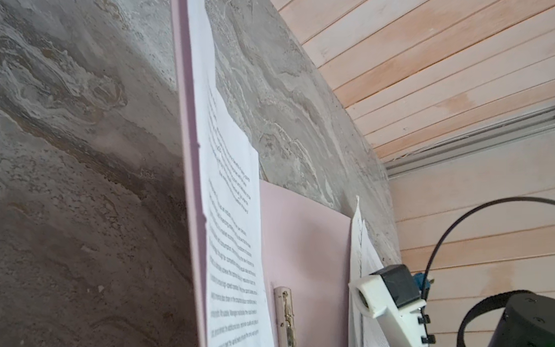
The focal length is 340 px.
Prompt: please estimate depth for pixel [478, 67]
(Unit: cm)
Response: 75.3 cm

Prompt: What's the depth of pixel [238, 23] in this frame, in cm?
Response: 41.1 cm

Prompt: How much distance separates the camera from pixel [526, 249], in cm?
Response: 81.2 cm

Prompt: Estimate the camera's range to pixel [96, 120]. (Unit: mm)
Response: 196 mm

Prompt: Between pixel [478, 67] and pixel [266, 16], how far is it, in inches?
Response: 18.2 in

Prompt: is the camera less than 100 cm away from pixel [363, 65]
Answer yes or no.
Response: yes

